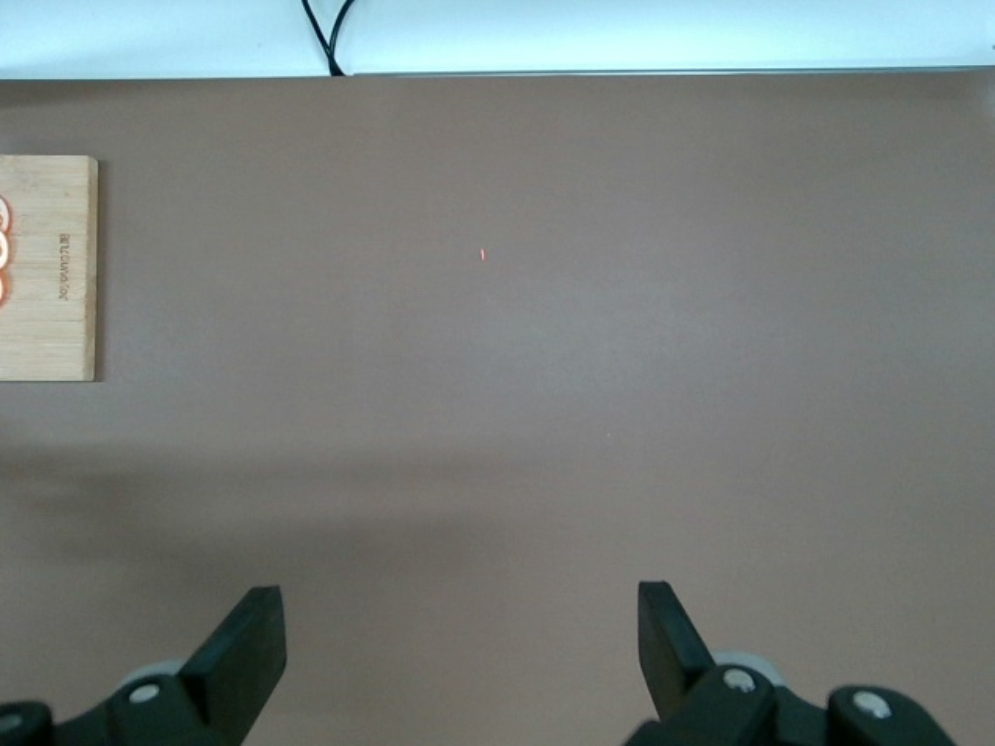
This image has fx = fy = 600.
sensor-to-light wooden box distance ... 632 millimeters
